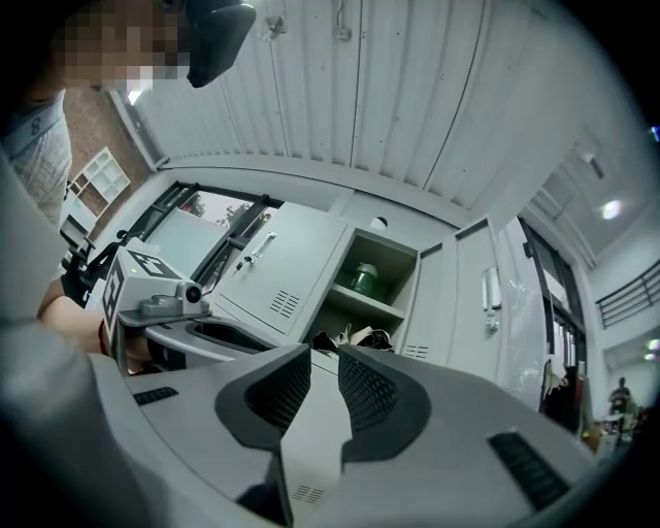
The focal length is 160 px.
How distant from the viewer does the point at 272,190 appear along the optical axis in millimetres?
1642

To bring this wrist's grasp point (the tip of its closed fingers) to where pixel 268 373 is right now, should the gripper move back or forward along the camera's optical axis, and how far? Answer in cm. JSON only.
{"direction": "back", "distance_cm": 4.5}

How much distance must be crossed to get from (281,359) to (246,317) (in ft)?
1.260

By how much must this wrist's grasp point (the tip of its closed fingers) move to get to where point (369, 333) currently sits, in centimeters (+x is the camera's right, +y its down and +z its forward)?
(13.6, 13.0, 32.4)

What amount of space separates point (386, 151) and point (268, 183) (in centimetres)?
125.0

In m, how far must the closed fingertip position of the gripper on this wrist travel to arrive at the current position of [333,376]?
0.283

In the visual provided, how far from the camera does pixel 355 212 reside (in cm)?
122.0

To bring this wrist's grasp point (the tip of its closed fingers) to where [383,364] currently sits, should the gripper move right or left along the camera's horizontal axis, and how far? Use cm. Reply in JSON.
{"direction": "right", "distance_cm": 3.8}

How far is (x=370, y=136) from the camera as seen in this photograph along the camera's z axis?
1033 mm

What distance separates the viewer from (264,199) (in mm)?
1707

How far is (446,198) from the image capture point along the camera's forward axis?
1.156m

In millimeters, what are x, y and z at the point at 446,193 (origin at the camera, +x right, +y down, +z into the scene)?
(1085, -700, 1120)

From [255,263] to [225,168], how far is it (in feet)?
6.911

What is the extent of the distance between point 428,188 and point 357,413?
1.646 meters

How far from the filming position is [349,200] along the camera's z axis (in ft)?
4.208

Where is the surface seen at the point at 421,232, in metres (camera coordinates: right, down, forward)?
(0.767, -0.308, 1.121)

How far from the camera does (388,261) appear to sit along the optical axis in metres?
0.580

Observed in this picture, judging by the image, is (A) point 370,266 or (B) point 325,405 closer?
(B) point 325,405

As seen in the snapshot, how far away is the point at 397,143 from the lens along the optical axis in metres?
0.990

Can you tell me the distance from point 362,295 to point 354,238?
205 millimetres

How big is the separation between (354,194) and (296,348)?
147.5 cm

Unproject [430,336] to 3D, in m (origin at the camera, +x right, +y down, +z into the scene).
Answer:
(0.236, 0.148, 0.298)

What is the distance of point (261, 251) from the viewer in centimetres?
50.5

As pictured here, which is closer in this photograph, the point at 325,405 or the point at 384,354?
the point at 384,354

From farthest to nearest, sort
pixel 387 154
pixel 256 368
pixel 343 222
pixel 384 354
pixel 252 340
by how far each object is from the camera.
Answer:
pixel 387 154, pixel 343 222, pixel 252 340, pixel 384 354, pixel 256 368

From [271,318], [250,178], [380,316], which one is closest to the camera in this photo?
[271,318]

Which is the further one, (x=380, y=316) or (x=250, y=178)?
(x=250, y=178)
